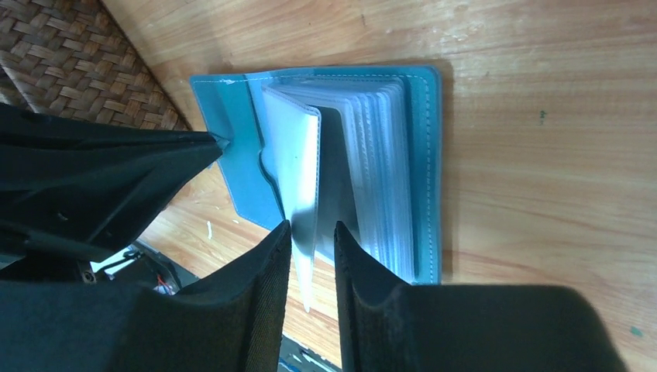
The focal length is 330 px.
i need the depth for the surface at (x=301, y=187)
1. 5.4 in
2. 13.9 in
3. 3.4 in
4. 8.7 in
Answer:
1. 5.4 in
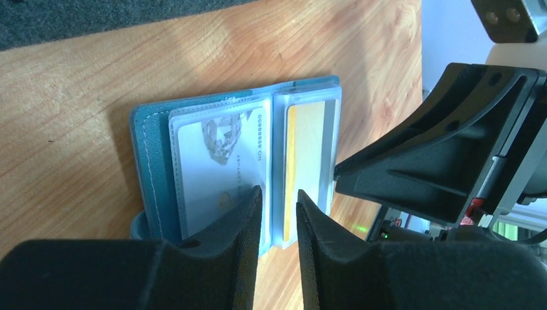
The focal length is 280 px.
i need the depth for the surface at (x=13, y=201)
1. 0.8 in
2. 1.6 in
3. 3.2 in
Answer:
3. 3.2 in
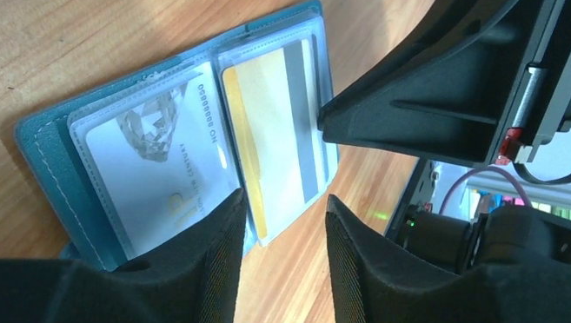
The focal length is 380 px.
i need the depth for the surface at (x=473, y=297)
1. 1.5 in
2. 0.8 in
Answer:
1. 1.5 in
